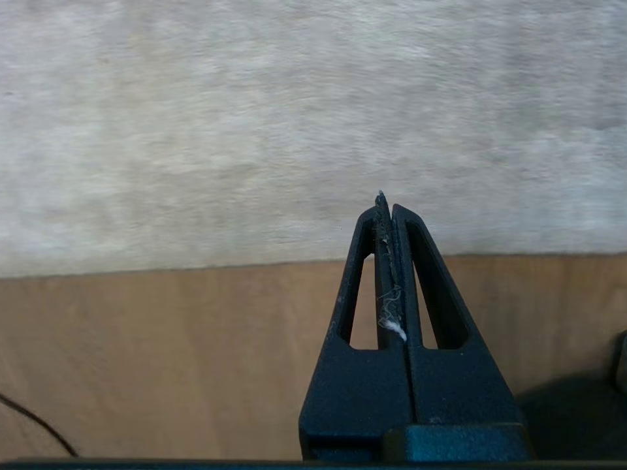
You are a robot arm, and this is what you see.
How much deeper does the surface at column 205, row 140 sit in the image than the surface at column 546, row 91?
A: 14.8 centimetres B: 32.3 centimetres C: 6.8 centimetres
C
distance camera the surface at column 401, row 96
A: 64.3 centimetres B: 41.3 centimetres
B
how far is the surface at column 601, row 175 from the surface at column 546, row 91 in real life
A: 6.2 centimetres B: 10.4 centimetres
B
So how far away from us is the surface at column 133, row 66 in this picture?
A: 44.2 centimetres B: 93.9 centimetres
A
